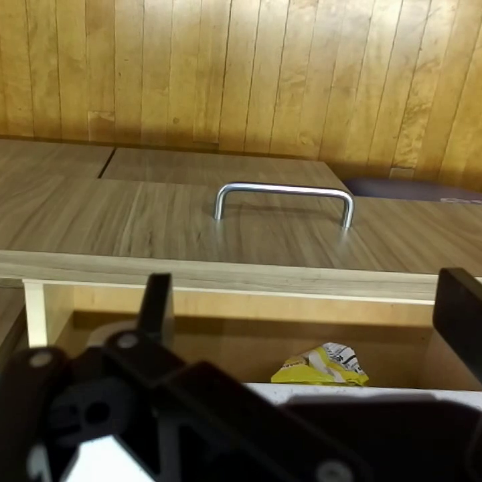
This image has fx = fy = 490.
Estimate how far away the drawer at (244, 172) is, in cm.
91.2
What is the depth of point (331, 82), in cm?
107.3
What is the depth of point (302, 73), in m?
1.066
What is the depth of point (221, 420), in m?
0.084
